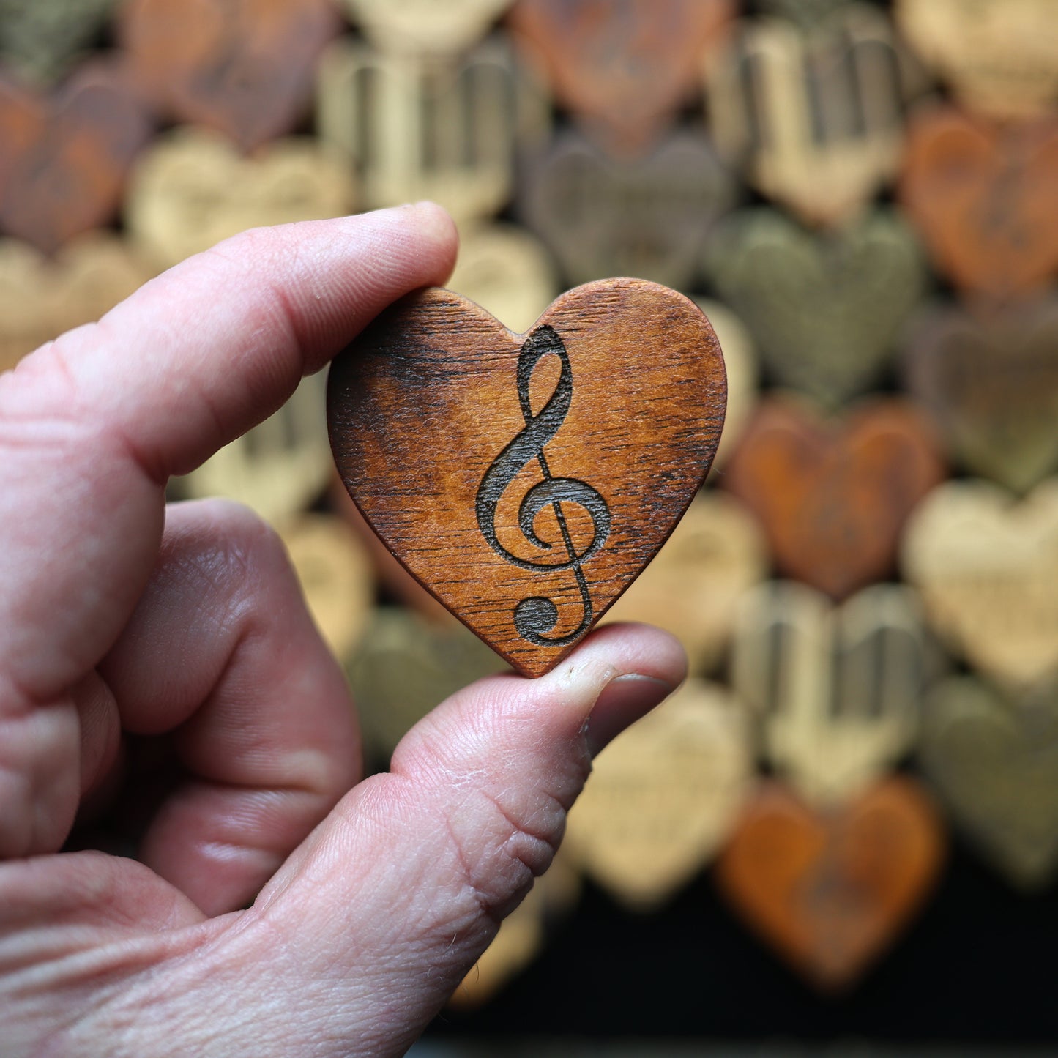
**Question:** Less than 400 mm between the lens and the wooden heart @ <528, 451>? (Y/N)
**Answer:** Y

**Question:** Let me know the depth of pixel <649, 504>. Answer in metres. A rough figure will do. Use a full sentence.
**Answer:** Along the camera's viewing axis, pixel <649, 504> is 0.20 m out.

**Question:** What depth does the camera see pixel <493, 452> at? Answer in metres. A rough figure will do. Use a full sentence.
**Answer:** Pixel <493, 452> appears at a camera distance of 0.20 m.

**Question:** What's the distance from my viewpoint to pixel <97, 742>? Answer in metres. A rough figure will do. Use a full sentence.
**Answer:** Pixel <97, 742> sits 0.19 m from the camera.

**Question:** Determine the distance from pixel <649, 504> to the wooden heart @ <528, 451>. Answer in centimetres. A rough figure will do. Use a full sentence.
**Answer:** In the real scene, pixel <649, 504> and the wooden heart @ <528, 451> are separated by 2 cm, point to point.

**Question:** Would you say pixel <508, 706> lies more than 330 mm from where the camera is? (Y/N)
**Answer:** N

